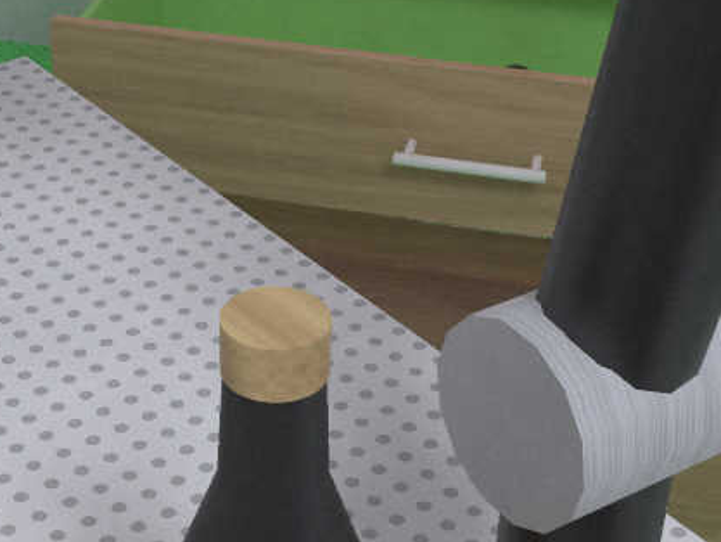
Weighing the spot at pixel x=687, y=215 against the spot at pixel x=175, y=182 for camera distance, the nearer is the spot at pixel x=687, y=215.
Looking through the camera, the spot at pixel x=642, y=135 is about 444 millimeters away.
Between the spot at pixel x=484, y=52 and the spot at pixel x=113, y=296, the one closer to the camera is the spot at pixel x=113, y=296.
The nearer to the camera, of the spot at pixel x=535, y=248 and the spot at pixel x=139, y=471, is the spot at pixel x=139, y=471.
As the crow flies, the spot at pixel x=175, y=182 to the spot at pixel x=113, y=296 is 119 millimeters.
